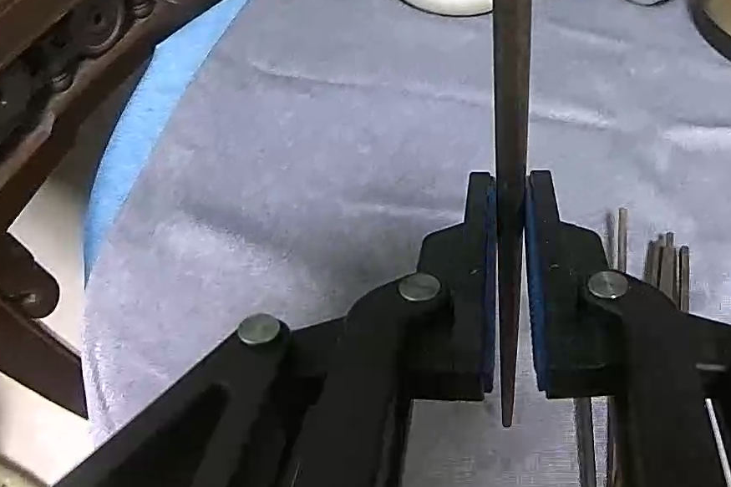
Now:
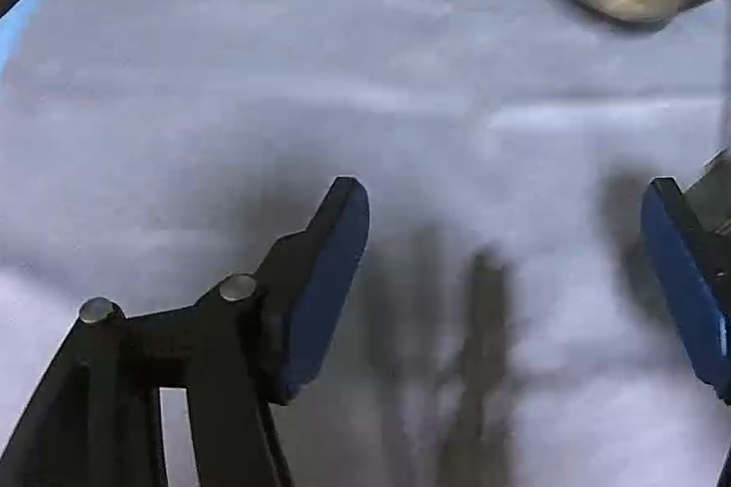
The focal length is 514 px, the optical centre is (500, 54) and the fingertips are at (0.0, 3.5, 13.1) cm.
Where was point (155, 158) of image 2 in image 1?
[360, 142]
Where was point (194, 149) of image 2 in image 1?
[399, 139]
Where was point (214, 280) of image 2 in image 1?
[391, 274]
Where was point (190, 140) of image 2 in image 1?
[395, 131]
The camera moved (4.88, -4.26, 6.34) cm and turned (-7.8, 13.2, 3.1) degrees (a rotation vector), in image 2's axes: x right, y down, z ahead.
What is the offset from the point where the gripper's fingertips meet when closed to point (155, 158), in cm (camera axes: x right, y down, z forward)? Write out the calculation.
Match in image 1: (360, 142)
Lens distortion: too large to triangulate
Depth ≈ 26.8 cm
Right of the camera ≈ -21.9 cm
Down from the camera ≈ 6.6 cm
Offset = (right, down, depth) - fingertips = (-21.9, 6.6, 26.8) - (0.0, 3.5, 13.1) = (-21.9, 3.1, 13.7) cm
Is that point where the fingertips would close? no
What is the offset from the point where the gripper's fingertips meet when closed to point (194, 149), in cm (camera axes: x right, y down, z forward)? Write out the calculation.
Match in image 1: (399, 139)
Lens distortion: too large to triangulate
Depth ≈ 28.3 cm
Right of the camera ≈ -19.6 cm
Down from the camera ≈ 6.1 cm
Offset = (right, down, depth) - fingertips = (-19.6, 6.1, 28.3) - (0.0, 3.5, 13.1) = (-19.6, 2.6, 15.2) cm
Is that point where the fingertips would close? no
